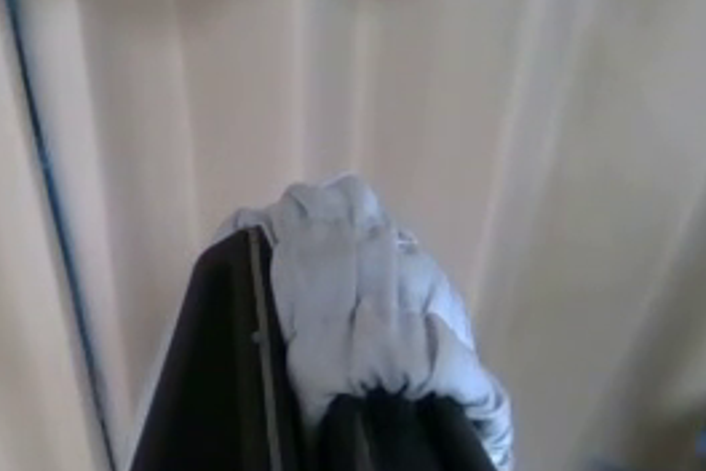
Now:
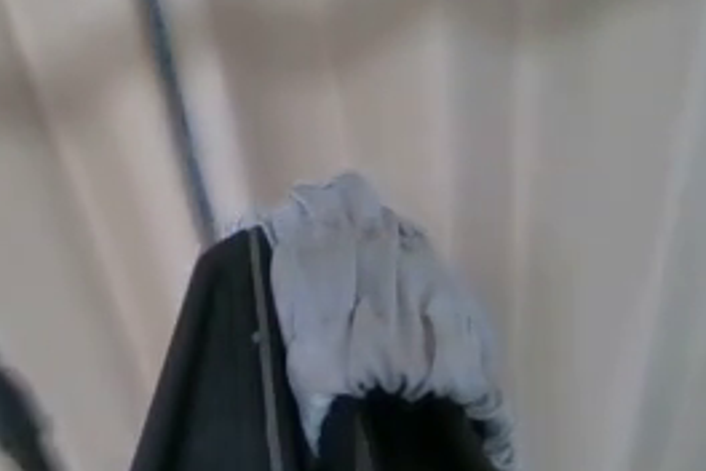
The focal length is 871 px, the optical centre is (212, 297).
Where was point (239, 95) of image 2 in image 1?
[92, 38]
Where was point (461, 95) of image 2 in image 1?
[317, 43]
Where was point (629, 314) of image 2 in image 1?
[460, 270]
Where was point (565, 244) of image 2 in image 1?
[401, 205]
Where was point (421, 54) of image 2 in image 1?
out of view
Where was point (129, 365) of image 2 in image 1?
out of view
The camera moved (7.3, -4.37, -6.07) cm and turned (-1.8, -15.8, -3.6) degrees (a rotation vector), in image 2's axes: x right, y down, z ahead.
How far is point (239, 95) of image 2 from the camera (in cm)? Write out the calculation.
Same point in image 1: (92, 38)
Lens distortion: small
Corrected for the turn = (92, 38) rotated by (1.8, 15.8, 3.6) degrees = (351, 8)
Shift in x = 351 - 239 = 112 px
Pixels from centre = 351 - 212 = 139 px
Depth = (focal length × move right - pixels from centre × move ahead) / shift = (871 × 7.3 - 139 × (-6.07)) / 112 = (6358.3 - (-843.73)) / 112 = 7202.03 / 112 = 64.3 cm
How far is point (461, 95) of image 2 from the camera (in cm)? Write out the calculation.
Same point in image 1: (317, 43)
Lens distortion: small
Corrected for the turn = (317, 43) rotated by (1.8, 15.8, 3.6) degrees = (597, 7)
Shift in x = 597 - 461 = 136 px
Pixels from centre = 597 - 212 = 385 px
Depth = (focal length × move right - pixels from centre × move ahead) / shift = (871 × 7.3 - 385 × (-6.07)) / 136 = (6358.3 - (-2336.95)) / 136 = 8695.25 / 136 = 63.9 cm
